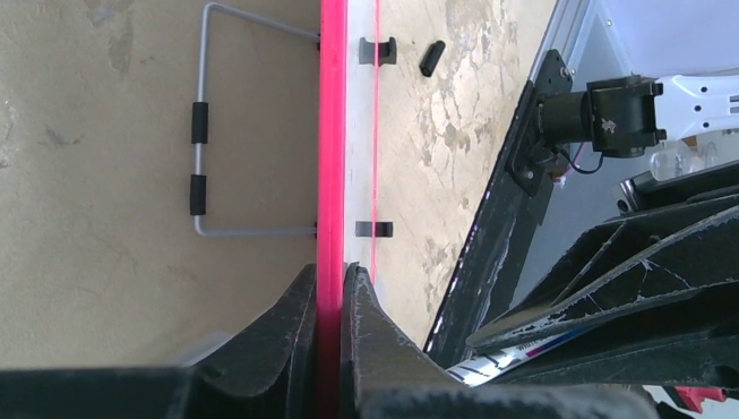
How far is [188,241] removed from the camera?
316 mm

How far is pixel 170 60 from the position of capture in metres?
0.304

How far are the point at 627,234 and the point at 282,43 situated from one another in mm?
274

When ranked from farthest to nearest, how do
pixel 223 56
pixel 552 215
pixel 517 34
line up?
pixel 552 215 → pixel 517 34 → pixel 223 56

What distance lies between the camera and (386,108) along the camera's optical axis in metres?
0.443

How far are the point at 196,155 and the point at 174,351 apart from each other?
0.419ft

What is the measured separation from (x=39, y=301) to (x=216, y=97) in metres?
0.161

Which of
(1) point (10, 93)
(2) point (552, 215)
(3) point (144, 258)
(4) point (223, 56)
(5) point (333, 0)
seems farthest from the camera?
(2) point (552, 215)

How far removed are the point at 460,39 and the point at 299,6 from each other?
213 mm

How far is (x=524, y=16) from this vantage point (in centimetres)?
61.3

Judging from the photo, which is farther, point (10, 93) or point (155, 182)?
point (155, 182)

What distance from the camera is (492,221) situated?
56.8cm

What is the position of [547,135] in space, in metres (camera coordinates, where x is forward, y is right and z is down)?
(0.612, 0.223, -0.093)

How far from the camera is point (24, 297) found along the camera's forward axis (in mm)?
254

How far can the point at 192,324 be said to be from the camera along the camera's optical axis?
32.1 centimetres

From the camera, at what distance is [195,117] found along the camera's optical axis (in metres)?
0.314

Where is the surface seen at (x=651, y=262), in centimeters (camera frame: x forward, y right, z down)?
(15.7, 9.1, 1.7)

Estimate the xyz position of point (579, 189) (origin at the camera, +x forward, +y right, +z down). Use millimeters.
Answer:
(726, 313, -30)

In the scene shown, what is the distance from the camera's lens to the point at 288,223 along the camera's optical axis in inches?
14.61

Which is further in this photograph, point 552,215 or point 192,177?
point 552,215

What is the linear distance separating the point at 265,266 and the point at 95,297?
4.52 inches

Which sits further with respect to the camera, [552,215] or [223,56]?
[552,215]

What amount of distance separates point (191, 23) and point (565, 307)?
0.280 m
